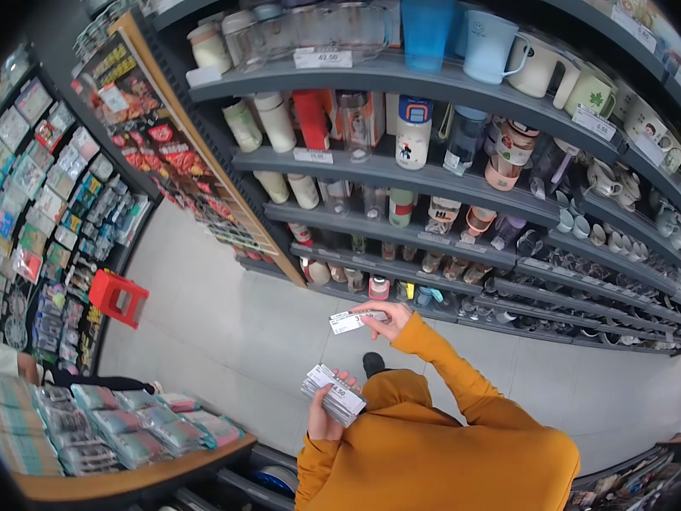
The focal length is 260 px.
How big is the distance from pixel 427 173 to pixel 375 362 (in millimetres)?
1153

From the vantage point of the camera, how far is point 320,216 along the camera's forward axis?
90.7cm

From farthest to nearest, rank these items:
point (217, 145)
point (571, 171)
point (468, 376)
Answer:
1. point (217, 145)
2. point (571, 171)
3. point (468, 376)

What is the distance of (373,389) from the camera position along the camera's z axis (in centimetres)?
57.3

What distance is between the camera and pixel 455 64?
0.35 meters

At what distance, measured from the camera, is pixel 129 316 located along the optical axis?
5.531 ft

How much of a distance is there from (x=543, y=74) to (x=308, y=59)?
1.302 ft

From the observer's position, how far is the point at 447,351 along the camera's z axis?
1.213 ft

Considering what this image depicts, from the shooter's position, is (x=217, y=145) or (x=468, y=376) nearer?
(x=468, y=376)

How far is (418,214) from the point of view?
31.82 inches

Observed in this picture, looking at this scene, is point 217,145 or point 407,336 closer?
point 407,336

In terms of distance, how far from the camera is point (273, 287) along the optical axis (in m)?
1.69

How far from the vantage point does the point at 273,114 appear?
545mm

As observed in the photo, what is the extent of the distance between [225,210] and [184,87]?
0.44 m

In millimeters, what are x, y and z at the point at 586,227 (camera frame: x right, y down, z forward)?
(676, -82, 475)

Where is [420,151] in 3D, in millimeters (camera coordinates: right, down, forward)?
(171, -224, 511)

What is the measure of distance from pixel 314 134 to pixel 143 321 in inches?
84.17

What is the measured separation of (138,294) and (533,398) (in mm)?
3029

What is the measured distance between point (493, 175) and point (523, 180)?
15.5 centimetres

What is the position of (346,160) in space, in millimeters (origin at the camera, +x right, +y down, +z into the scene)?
(13, -232, 610)

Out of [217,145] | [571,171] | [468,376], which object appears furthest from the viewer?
[217,145]

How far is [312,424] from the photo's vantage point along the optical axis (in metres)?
0.38
